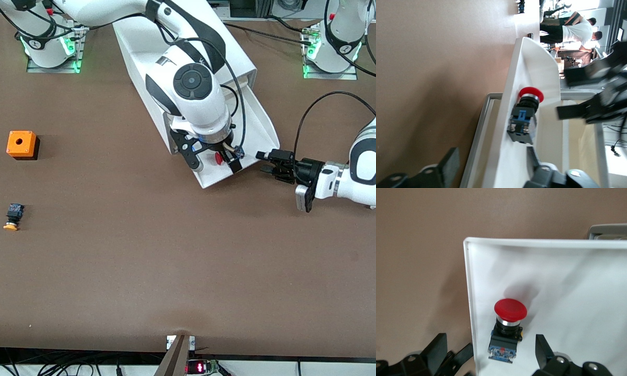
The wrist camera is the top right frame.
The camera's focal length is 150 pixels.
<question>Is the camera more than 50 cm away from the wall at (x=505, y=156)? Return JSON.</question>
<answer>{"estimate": false}</answer>
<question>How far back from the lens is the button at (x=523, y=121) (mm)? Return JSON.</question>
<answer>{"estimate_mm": 190}</answer>
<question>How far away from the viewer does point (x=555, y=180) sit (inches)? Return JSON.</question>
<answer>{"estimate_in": 4.1}</answer>
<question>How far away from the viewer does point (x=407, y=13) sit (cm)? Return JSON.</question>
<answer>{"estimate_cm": 21.7}</answer>
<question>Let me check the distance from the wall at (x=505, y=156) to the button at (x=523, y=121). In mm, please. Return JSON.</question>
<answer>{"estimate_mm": 51}</answer>
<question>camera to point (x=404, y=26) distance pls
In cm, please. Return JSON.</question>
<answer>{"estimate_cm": 21.3}</answer>
